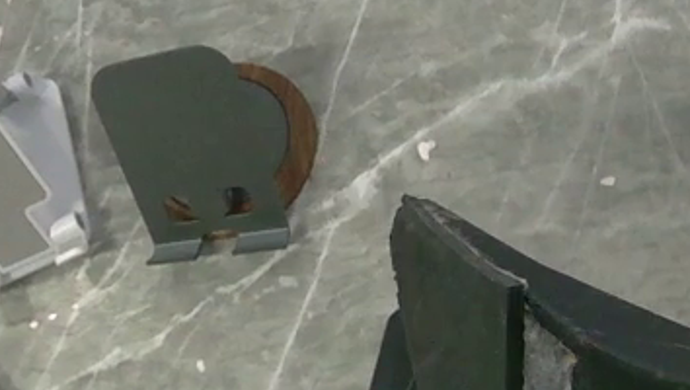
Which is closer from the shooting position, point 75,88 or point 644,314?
point 644,314

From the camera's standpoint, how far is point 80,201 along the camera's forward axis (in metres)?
0.421

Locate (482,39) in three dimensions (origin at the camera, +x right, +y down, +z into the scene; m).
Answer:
(0.063, -0.074, 0.413)

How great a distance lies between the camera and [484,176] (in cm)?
38.9

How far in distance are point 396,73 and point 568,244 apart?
112 mm

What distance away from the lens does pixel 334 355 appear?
0.374 metres

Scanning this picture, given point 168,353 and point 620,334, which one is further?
point 168,353

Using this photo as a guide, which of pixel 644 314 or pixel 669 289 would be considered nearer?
pixel 644 314

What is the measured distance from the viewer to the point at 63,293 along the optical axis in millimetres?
413

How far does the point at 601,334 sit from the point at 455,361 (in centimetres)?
3.3

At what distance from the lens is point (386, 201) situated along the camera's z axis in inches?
15.50

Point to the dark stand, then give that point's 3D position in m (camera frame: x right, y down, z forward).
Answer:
[188, 127], at (-0.068, -0.029, 0.360)

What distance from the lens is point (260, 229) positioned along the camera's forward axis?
396mm

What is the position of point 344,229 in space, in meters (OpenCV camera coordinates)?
(-0.002, 0.015, 0.393)

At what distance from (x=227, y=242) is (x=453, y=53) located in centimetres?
14.0

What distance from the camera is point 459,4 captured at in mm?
423

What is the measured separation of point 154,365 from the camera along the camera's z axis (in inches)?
15.32

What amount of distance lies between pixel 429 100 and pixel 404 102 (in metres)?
0.012
